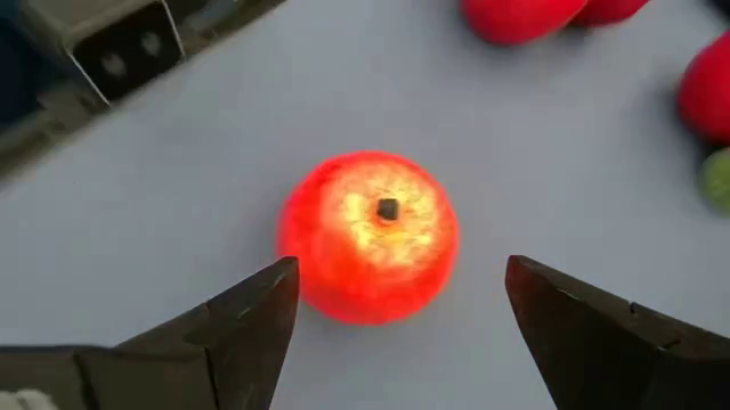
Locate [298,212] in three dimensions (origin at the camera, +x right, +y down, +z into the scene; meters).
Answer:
(-0.024, 0.002, 0.130)

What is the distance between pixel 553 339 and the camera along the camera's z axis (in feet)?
0.275

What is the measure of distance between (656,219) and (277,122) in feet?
0.834

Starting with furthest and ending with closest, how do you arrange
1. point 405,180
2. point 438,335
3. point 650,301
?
point 650,301 > point 438,335 > point 405,180

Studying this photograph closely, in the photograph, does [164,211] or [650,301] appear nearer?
[164,211]

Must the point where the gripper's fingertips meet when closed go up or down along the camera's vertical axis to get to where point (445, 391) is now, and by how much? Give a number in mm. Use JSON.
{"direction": "down", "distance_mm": 67}

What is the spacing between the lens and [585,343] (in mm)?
73

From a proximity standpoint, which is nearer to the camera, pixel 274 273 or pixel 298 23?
pixel 274 273

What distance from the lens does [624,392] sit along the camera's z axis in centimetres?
6.4

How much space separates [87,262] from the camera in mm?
145

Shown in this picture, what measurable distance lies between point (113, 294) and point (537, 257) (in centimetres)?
20.8

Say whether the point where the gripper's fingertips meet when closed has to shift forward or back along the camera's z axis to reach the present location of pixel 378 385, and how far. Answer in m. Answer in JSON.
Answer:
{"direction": "forward", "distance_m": 0.055}

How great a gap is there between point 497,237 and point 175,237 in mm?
163

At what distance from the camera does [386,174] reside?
13.3 cm

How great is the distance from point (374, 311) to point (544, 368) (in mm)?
56

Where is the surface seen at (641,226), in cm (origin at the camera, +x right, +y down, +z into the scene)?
(18.2, 1.2, 24.4)

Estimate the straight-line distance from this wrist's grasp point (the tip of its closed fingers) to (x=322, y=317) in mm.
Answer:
71

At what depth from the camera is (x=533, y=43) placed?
0.872 ft

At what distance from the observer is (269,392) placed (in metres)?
0.084

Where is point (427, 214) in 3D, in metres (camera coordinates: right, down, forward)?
(0.021, 0.002, 0.131)

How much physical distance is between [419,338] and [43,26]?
194 mm

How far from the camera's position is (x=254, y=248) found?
0.545ft

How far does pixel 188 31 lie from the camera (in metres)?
0.186

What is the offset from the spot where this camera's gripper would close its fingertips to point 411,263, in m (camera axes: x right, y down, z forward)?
(0.004, 0.000, 0.015)

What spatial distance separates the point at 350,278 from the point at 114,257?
0.100 m

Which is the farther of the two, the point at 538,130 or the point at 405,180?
the point at 538,130

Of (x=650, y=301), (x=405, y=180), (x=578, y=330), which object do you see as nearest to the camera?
(x=578, y=330)
